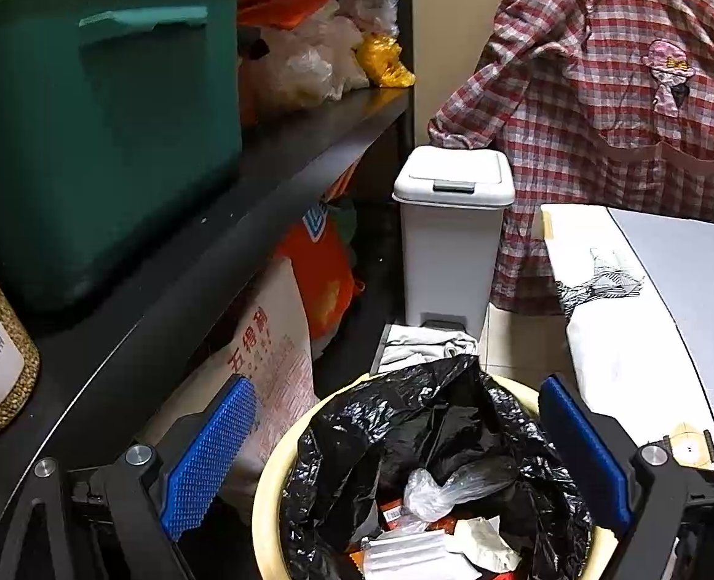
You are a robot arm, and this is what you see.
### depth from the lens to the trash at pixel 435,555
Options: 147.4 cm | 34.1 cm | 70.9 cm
34.1 cm

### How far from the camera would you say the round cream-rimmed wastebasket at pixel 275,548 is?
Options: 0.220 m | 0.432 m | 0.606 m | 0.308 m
0.220 m

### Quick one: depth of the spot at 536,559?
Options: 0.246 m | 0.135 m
0.246 m

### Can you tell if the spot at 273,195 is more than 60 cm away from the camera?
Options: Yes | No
No

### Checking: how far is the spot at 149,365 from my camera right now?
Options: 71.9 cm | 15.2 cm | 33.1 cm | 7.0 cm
15.2 cm

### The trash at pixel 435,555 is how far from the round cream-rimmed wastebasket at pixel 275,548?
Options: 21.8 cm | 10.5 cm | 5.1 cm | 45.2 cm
21.8 cm

